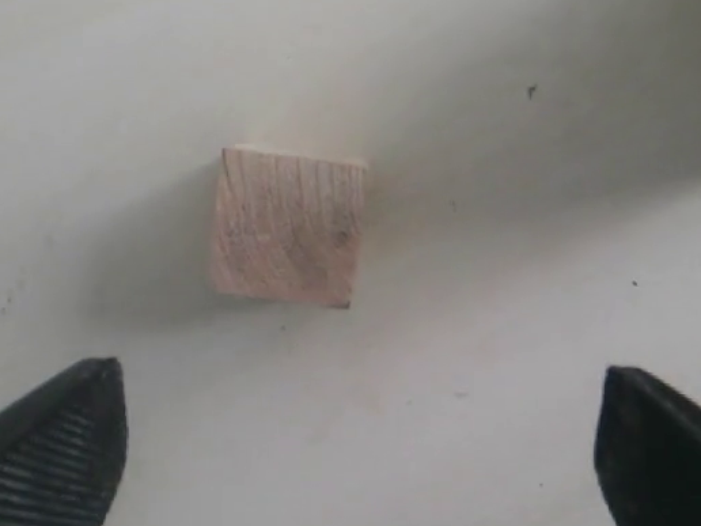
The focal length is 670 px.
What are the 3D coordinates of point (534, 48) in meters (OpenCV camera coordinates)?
(0.058, -0.068, 0.209)

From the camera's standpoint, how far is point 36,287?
223 millimetres

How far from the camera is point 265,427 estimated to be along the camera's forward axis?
0.756ft

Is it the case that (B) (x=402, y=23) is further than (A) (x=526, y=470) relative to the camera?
No

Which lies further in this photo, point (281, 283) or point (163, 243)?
point (163, 243)

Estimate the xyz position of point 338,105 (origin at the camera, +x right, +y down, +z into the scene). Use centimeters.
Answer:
(-0.4, -5.0, 21.2)

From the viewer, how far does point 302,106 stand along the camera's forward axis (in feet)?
0.696

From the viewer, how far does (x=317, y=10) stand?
0.207 m

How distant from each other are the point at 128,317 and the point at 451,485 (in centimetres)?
12.3

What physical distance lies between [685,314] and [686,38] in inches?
3.52

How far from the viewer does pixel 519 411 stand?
229 mm

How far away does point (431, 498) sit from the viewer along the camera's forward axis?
0.235 m

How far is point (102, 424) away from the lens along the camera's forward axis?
0.111 metres

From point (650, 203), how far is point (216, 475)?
17.1 centimetres

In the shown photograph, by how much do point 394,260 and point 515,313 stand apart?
44 mm

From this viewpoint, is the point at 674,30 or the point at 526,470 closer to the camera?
the point at 674,30

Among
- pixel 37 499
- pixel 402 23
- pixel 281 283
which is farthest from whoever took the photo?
pixel 402 23

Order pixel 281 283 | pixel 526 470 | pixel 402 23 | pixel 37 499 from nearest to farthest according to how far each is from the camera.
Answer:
1. pixel 37 499
2. pixel 281 283
3. pixel 402 23
4. pixel 526 470

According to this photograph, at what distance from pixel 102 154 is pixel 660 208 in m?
0.181

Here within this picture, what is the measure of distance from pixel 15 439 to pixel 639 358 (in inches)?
7.74

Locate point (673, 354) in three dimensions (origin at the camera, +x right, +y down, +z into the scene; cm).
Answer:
(10.8, 3.0, 22.6)

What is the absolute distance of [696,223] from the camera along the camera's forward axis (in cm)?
21.8

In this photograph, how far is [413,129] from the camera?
213 millimetres
